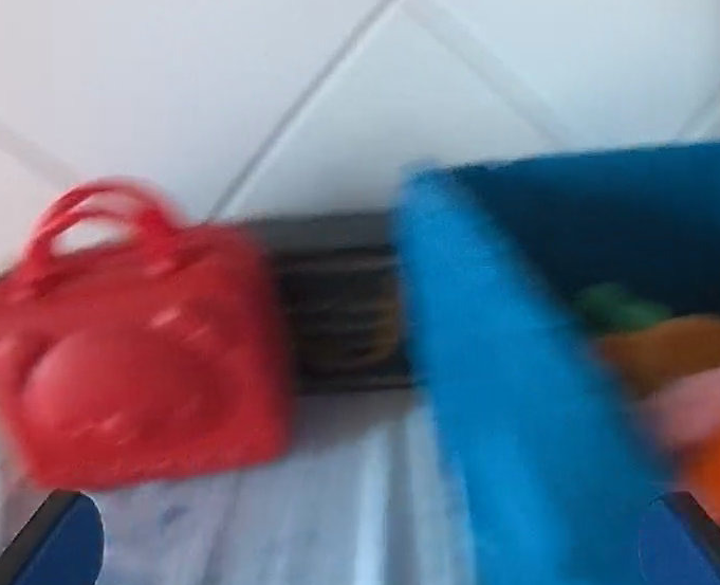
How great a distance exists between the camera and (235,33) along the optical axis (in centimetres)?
65.8

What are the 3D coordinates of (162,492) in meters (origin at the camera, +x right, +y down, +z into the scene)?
(-0.195, 0.196, 0.600)

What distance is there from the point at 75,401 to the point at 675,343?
1.554 feet

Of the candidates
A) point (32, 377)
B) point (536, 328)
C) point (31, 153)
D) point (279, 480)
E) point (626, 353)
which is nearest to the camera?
point (536, 328)

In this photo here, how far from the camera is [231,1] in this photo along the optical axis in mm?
642

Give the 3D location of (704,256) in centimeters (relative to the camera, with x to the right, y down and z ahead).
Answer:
(32.3, -3.4, 55.2)

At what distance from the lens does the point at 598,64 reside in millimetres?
708

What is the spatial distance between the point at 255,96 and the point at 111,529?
0.476 meters

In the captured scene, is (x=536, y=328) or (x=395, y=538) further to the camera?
(x=395, y=538)

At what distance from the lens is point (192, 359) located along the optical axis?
0.527 m

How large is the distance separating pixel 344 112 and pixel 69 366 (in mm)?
402

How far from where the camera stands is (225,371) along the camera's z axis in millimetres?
542

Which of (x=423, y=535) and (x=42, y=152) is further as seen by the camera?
(x=42, y=152)

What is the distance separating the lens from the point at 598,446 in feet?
0.740

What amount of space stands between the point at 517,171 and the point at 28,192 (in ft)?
1.854

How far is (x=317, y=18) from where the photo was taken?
660mm

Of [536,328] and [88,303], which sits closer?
[536,328]

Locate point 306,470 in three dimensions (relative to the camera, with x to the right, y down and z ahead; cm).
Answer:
(-5.3, 17.2, 61.7)

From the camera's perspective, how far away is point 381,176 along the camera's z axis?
75.0 centimetres

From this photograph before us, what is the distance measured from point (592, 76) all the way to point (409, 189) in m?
0.387

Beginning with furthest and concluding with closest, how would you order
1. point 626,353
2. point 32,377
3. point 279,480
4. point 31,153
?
1. point 31,153
2. point 279,480
3. point 32,377
4. point 626,353

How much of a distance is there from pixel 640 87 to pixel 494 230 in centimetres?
37.6

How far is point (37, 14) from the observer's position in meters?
0.617
